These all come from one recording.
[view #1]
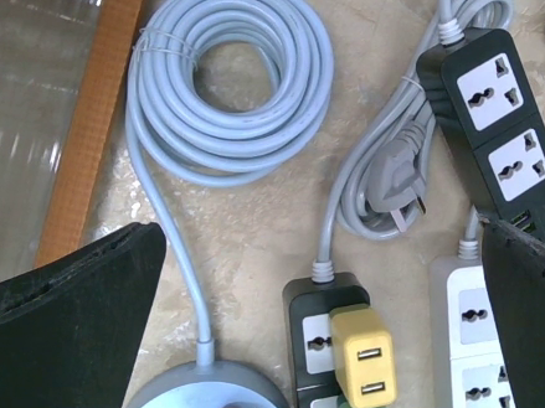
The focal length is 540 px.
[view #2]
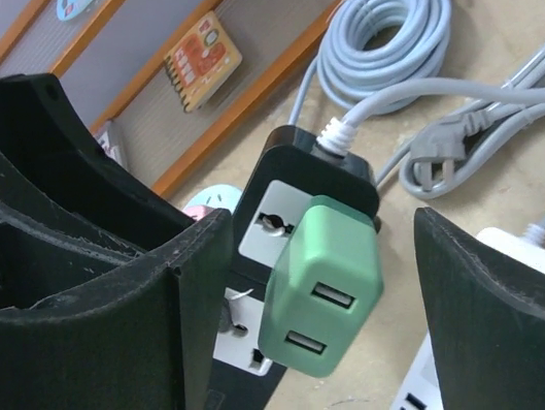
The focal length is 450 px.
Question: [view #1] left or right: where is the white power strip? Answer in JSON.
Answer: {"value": "right"}

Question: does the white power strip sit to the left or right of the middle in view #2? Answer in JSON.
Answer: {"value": "right"}

